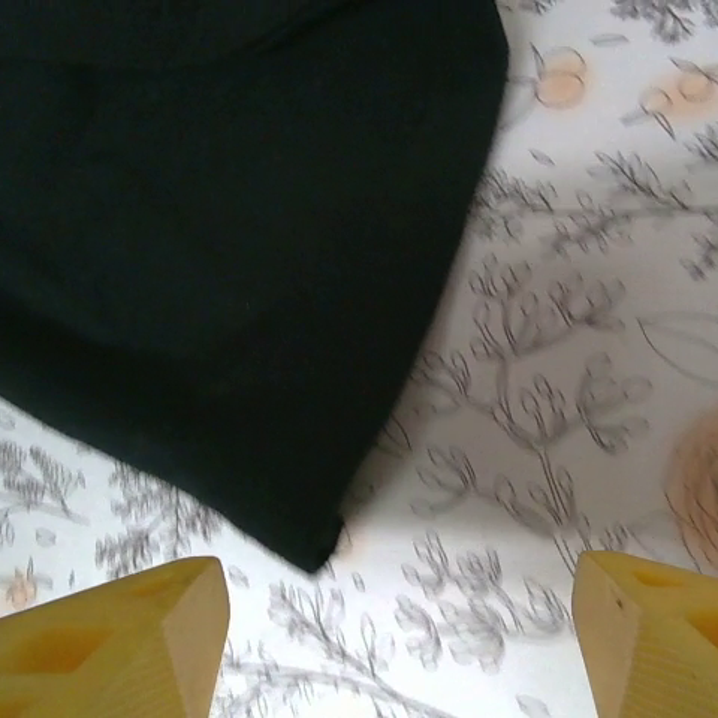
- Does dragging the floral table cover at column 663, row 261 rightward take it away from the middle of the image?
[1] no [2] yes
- 2
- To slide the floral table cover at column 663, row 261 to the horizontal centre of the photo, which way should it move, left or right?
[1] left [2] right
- 1
